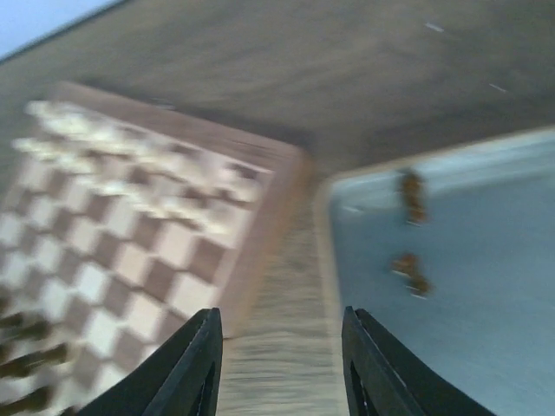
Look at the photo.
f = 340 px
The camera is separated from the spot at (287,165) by 0.242 metres.
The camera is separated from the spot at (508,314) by 0.199 metres.
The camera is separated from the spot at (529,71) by 0.225 metres.
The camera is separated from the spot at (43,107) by 0.351 metres.
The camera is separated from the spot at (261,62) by 0.301 metres.
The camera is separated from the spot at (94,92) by 0.329 metres.
